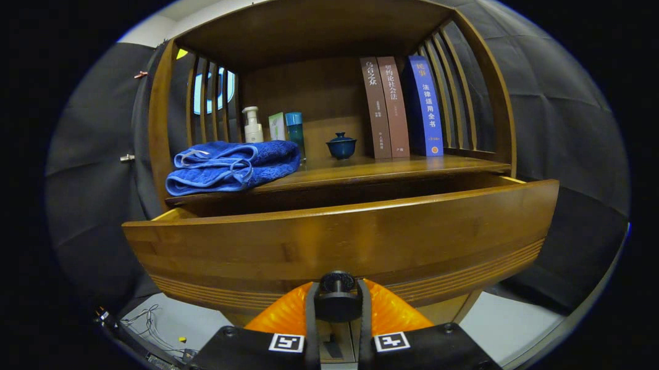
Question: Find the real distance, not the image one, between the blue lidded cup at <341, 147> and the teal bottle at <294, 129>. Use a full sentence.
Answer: distance from the blue lidded cup at <341, 147> to the teal bottle at <294, 129> is roughly 118mm

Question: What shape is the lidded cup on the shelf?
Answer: It is round and bowl-shaped, with a small knob on top of its lid.

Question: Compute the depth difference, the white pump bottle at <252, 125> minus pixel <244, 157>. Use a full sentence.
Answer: Along the optical axis, the white pump bottle at <252, 125> is offset behind pixel <244, 157> by 198mm.

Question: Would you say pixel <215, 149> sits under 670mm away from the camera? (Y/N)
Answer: Y

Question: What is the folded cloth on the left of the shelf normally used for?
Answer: A towel like that is normally used for drying or wiping things.

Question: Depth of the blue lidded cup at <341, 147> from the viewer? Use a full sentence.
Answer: The image puts the blue lidded cup at <341, 147> at a depth of 441mm.

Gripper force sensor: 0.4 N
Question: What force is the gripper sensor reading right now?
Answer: The gripper force sensor reads 0.4 N.

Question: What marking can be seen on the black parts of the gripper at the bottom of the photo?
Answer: Each side has a square black-and-white marker on it.

